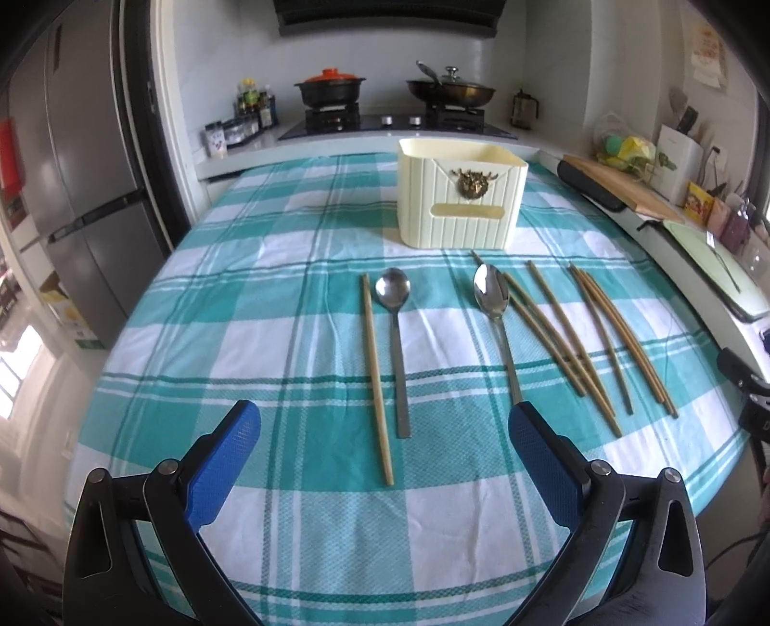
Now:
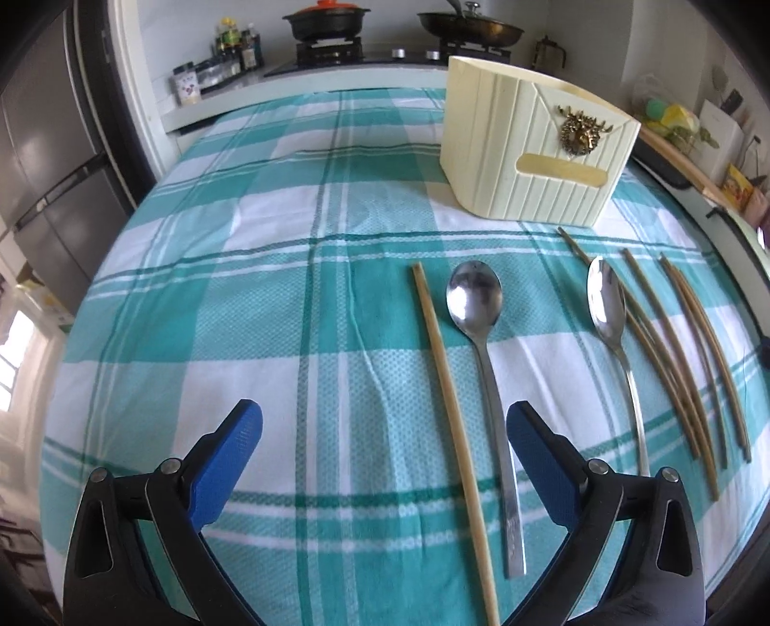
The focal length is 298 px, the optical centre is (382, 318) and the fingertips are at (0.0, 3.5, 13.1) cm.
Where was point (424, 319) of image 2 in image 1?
[363, 300]
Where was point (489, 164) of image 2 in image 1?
[413, 213]
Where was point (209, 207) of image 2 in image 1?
[243, 241]
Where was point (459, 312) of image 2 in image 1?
[381, 293]
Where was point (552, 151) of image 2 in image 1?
[454, 199]
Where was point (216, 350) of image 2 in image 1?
[248, 315]
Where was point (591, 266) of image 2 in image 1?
[479, 268]
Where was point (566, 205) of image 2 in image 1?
[475, 235]
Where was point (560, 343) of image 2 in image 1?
[448, 312]
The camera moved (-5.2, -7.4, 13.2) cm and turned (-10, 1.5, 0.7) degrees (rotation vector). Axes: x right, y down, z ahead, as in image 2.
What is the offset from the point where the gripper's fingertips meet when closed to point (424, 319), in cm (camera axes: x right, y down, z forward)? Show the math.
Same point in image 1: (363, 300)
Lens distortion: small
Without the rotation = (363, 300) rotated by (10, -1.5, -0.7) degrees = (354, 247)
Shift in y = 247 - 319 = -72 px
Pixels from centre = 247 - 318 = -71 px
Depth = (focal length * move down - pixels from centre * move ahead) / shift = (298 * (-7.4) - (-71) * 13.2) / (-72) = (-2205.2 - (-937.2)) / (-72) = -1268 / (-72) = 17.6 cm
Right of the camera = (x - centre x) * depth / focal length = (424 - 382) * 17.6 / 298 = 2.5 cm
Down from the camera = (y - centre y) * depth / focal length = (319 - 318) * 17.6 / 298 = 0.1 cm
From the fingertips = (right, down, depth) - fingertips = (2.5, 0.1, 17.6) - (0.0, 3.5, 13.1) = (2.5, -3.4, 4.5) cm
Between the fingers? no
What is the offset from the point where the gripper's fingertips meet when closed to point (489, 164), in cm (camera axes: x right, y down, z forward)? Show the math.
Same point in image 1: (413, 213)
Lens distortion: too large to triangulate
Depth by eye ≈ 19.3 cm
Right of the camera ≈ 8.1 cm
Down from the camera ≈ -11.7 cm
From the fingertips = (right, down, depth) - fingertips = (8.1, -11.7, 19.3) - (0.0, 3.5, 13.1) = (8.1, -15.2, 6.2) cm
Between the fingers? no
